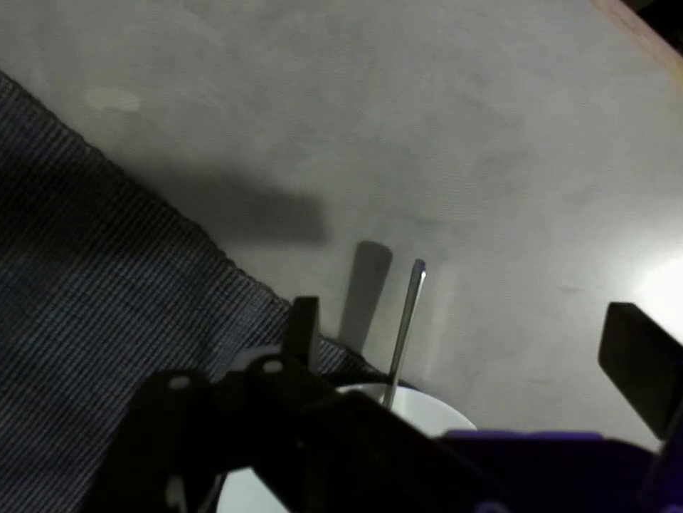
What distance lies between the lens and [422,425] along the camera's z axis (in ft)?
0.806

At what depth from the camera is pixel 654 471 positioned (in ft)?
0.242

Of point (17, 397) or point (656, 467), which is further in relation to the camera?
point (17, 397)

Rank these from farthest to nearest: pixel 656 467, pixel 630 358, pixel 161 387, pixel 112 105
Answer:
1. pixel 112 105
2. pixel 630 358
3. pixel 161 387
4. pixel 656 467

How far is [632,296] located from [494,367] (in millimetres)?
77

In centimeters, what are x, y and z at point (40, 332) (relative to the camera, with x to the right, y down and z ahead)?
(-13.1, 3.3, 23.5)

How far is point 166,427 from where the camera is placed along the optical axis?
0.312 feet

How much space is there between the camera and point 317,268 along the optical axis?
243 millimetres

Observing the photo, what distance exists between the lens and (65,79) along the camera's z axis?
225mm

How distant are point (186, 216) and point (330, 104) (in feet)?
0.264

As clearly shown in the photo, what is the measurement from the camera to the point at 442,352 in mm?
253

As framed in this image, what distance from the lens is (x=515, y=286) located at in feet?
0.814

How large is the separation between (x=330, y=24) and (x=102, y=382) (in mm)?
189

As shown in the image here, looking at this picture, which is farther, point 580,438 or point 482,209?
point 482,209

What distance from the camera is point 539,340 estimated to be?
0.254m

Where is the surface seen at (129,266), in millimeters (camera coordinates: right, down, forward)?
(-93, 4, 235)

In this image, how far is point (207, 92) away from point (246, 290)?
8.7 cm

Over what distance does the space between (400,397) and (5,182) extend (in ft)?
0.640

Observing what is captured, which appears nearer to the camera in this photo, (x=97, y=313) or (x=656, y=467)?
(x=656, y=467)

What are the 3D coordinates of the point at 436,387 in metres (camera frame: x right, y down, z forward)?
(0.047, 0.065, 0.256)

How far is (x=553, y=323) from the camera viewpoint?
25.2 cm

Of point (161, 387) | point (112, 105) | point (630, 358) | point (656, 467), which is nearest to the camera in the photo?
point (656, 467)

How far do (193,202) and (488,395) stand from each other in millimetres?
169
